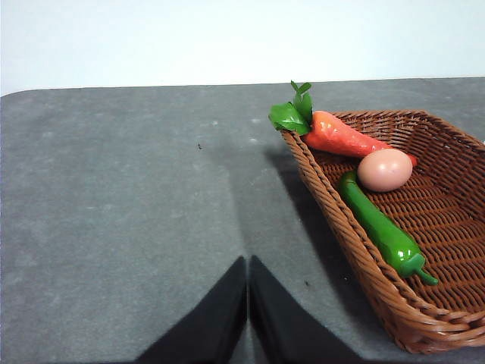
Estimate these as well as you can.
Q: For someone standing behind the camera and looking the same way, is the green pepper near column 399, row 250 to their right or left?
A: right
Q: A scanner reads this picture one horizontal line at a time, beginning with the top line. Which of the pinkish-tan egg near column 384, row 170 or the green pepper near column 399, row 250 does it reach first?
A: the pinkish-tan egg
